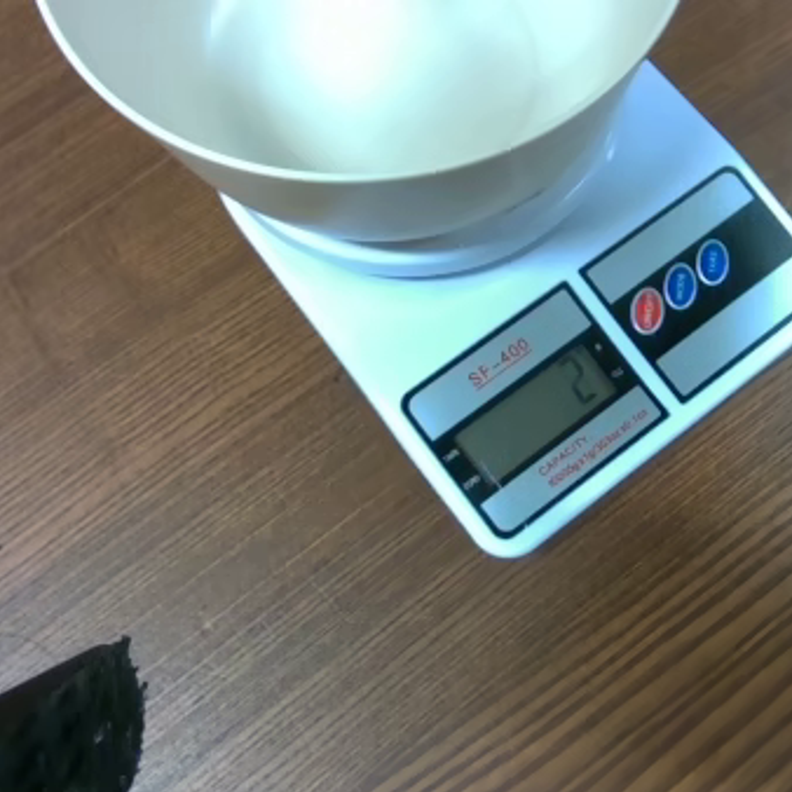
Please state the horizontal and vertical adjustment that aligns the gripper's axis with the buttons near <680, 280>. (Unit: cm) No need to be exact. right 6 centimeters and up 0 centimeters
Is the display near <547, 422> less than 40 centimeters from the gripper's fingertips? yes
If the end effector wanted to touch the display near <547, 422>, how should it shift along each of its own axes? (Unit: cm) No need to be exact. right 1 centimeter, down 3 centimeters and forward 15 centimeters
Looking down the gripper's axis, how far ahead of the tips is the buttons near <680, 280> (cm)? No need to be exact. around 18 centimeters
